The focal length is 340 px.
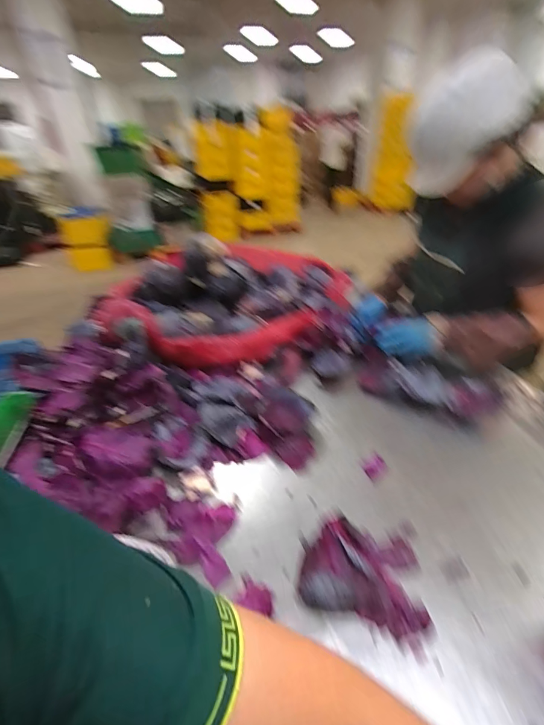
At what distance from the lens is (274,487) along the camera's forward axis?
62.7cm

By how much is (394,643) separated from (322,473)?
0.27m

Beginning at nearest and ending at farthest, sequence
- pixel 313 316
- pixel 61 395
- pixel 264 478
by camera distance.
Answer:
pixel 264 478 < pixel 61 395 < pixel 313 316

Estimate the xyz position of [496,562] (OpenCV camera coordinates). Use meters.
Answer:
(0.335, 0.299, 0.506)

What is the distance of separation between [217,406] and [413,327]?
22.29 inches

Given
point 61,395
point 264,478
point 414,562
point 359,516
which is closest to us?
point 414,562

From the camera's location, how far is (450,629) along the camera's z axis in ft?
1.48

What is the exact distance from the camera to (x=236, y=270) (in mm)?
999

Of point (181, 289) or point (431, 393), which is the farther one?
point (181, 289)

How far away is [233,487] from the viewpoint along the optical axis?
0.63 metres

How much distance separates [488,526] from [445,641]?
0.20 meters

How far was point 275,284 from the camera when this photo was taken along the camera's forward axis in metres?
1.12

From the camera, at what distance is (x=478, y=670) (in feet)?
1.38

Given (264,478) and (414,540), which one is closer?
(414,540)

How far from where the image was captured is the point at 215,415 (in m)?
0.73

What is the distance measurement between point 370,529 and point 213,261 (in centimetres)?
77.1

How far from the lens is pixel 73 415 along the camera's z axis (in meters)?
0.68

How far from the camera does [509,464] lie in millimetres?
649

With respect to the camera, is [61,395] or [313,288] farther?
[313,288]

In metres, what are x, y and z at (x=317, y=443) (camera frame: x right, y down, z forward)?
(0.096, 0.171, 0.712)

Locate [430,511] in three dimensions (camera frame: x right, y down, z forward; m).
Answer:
(0.276, 0.259, 0.588)

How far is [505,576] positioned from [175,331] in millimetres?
780

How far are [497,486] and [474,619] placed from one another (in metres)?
0.24
